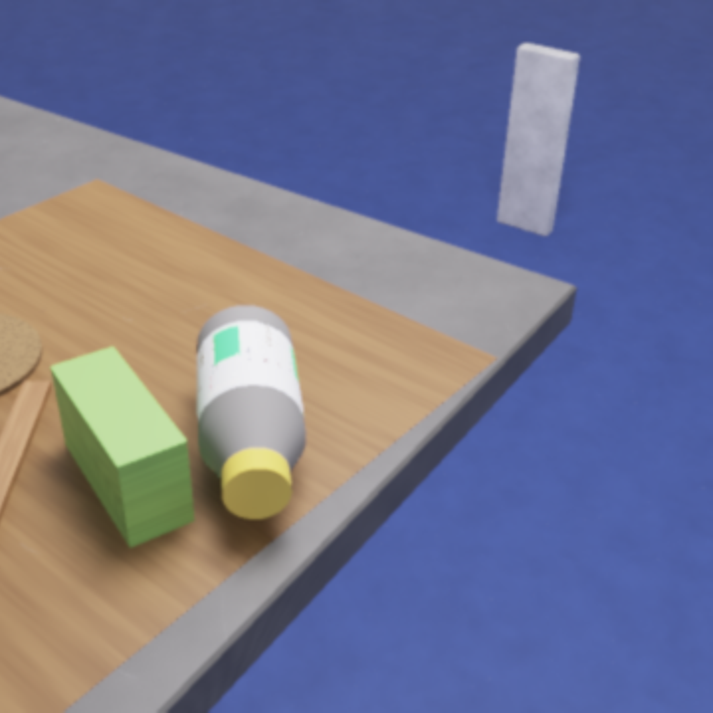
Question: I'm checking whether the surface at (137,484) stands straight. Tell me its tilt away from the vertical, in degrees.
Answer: 0°

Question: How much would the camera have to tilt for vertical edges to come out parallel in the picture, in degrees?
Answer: 35°

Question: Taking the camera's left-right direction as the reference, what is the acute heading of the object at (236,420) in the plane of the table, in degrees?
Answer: 82°

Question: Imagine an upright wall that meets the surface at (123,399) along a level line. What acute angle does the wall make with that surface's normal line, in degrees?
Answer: 0°

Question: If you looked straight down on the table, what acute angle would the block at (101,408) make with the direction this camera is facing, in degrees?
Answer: 34°

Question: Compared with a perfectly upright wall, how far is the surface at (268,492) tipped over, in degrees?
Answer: 0°

